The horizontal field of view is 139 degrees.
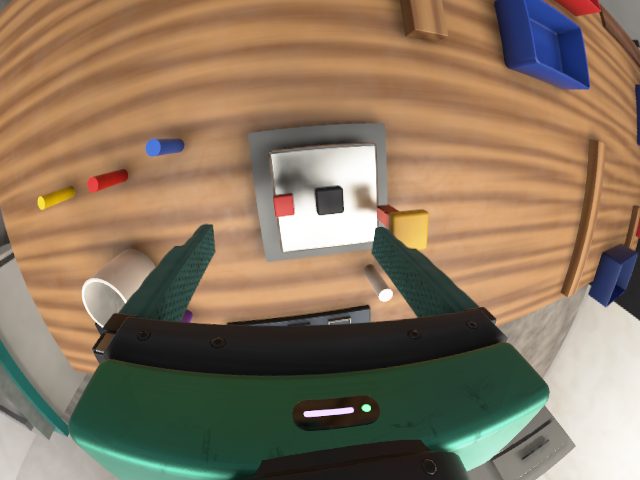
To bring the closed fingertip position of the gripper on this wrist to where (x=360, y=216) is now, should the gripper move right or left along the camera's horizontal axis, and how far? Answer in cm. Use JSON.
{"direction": "right", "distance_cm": 6.4}

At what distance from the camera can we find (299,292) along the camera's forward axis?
36.8 centimetres

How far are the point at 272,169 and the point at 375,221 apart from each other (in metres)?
0.125

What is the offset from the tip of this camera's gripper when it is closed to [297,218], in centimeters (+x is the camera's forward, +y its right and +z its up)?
(6.8, -0.4, 2.2)

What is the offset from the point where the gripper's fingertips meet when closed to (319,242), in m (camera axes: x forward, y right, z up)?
(0.081, 0.019, -0.003)

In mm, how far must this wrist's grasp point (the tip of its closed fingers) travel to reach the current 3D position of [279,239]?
81

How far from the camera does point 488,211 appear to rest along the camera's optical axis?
364mm

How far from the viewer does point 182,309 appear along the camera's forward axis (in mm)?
123

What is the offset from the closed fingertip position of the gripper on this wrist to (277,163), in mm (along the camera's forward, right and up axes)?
(44, -22, 75)

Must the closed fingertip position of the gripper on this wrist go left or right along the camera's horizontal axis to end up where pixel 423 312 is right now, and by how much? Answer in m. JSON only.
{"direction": "right", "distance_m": 0.076}

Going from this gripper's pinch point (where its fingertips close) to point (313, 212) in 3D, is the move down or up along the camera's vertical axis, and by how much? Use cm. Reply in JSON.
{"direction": "up", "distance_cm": 2.8}

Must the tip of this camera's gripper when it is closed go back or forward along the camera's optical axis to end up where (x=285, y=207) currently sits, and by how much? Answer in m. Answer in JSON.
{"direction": "forward", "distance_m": 0.051}

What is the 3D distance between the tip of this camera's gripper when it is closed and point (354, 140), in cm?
14.8

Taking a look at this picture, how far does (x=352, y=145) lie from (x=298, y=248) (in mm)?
124

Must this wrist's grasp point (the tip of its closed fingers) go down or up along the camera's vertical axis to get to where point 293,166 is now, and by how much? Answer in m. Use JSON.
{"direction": "up", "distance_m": 0.073}

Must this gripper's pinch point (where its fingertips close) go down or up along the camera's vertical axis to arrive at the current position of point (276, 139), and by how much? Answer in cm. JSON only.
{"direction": "up", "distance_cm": 11.0}

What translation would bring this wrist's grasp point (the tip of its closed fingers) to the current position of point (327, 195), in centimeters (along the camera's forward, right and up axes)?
(4.9, 2.7, 4.3)

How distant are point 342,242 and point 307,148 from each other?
10.9 centimetres

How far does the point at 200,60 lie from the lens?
241 millimetres

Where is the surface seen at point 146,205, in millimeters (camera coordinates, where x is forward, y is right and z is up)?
(293, -228, 45)
